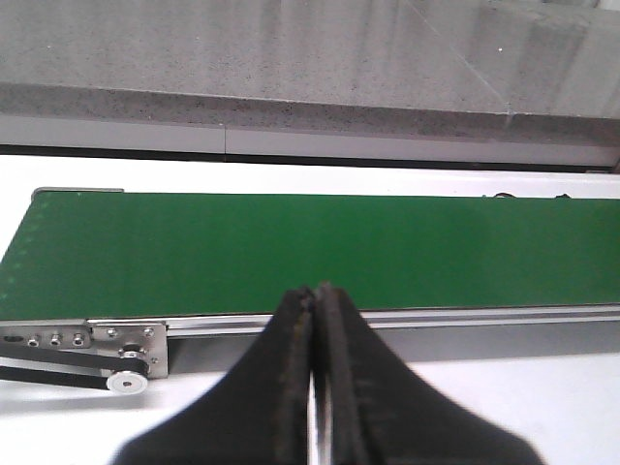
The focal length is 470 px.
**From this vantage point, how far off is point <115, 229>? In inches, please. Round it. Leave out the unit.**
16

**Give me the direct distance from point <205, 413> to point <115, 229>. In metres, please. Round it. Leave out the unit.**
0.38

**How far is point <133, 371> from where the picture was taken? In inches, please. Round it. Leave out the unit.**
13

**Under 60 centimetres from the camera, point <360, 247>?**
yes

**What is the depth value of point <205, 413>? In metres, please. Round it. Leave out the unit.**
0.07

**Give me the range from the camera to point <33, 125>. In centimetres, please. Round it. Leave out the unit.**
57

